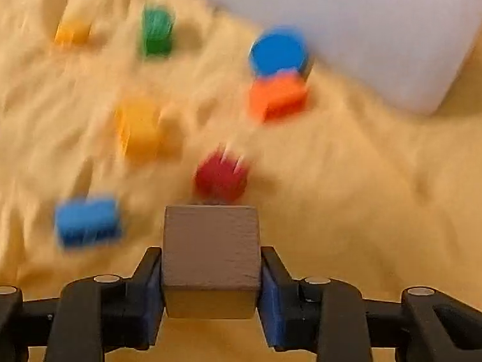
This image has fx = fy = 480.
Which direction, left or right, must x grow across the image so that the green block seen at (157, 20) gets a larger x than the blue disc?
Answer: left
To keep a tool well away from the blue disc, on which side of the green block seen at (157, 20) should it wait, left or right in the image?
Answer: left
